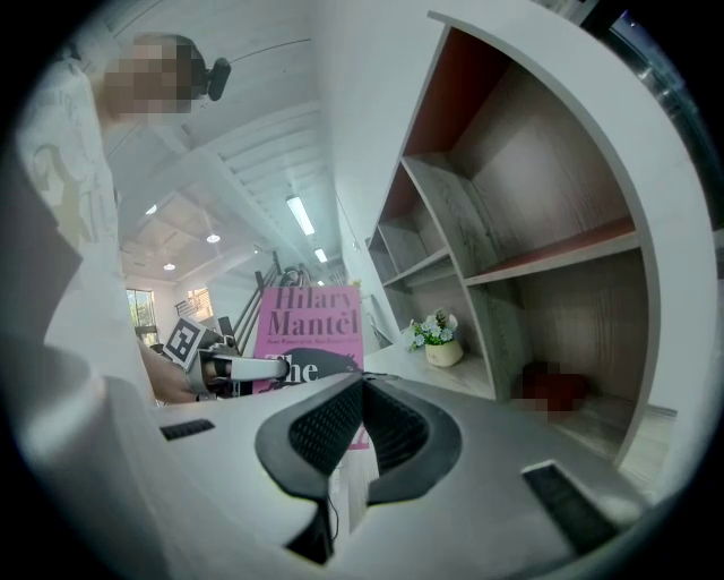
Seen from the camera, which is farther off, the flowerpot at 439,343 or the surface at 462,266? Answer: The flowerpot at 439,343.
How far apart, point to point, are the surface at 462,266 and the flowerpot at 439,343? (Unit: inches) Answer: 13.4 inches.
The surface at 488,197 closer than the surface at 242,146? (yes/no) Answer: Yes.
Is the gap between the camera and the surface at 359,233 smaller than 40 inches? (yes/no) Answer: No.
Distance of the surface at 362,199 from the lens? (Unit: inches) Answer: 46.7 inches.
